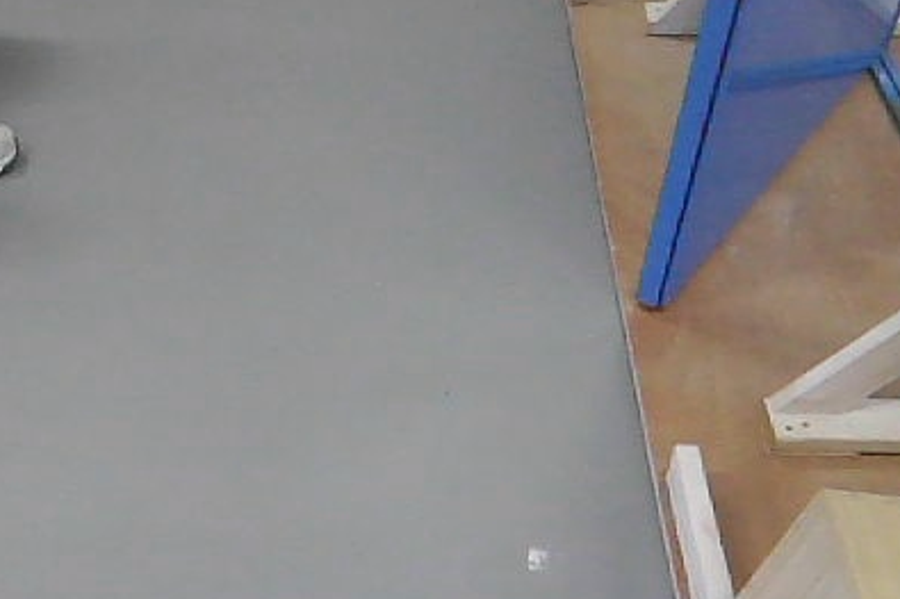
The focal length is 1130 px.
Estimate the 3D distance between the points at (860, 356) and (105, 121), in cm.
142.6
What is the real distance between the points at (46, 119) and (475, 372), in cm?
104.2
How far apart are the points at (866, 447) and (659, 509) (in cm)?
32.9
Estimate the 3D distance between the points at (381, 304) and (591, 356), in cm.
35.2
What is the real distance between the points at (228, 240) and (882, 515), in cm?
119.5
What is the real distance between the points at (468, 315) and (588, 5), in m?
0.999
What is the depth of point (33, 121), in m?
2.191
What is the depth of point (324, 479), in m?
1.630
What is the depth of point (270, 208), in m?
2.020
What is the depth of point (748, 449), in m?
1.641
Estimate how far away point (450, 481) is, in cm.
161.9
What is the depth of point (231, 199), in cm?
203.2
